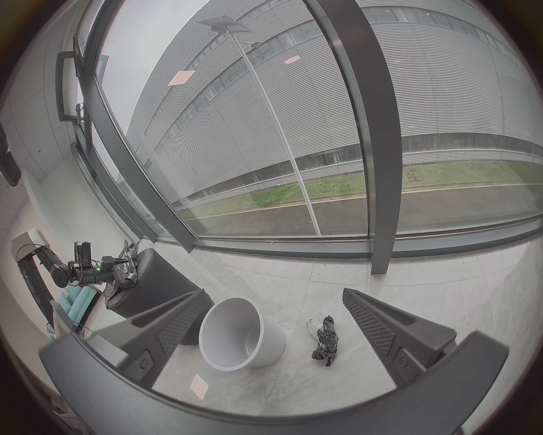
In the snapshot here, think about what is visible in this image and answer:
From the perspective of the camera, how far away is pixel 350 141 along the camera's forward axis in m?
0.39

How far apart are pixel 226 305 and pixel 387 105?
662 millimetres

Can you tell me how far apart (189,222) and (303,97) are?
1221 mm

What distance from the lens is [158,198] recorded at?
1.05m

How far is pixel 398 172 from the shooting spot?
0.24 m

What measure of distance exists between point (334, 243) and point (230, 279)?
62.4cm

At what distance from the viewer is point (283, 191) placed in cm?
61.6

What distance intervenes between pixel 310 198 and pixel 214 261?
835mm

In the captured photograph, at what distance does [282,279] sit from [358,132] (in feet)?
2.20

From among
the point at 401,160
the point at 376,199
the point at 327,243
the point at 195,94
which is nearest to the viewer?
the point at 401,160

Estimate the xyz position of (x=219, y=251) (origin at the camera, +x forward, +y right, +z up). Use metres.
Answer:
(1.097, -0.403, -0.261)

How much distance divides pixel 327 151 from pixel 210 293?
0.95m

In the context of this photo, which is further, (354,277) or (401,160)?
(354,277)

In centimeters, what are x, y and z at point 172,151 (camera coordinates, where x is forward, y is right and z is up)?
(67.9, -54.6, 37.3)

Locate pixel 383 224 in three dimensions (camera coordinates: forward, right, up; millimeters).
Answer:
(336, 302, -17)

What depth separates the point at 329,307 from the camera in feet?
1.62

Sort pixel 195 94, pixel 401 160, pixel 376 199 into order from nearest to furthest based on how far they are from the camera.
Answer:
pixel 401 160, pixel 376 199, pixel 195 94

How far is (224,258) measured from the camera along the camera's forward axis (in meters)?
1.01

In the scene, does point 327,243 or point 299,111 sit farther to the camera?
point 327,243

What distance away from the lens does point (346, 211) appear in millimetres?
554

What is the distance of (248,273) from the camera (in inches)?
31.99

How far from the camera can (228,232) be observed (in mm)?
1032

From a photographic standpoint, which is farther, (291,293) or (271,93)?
(291,293)
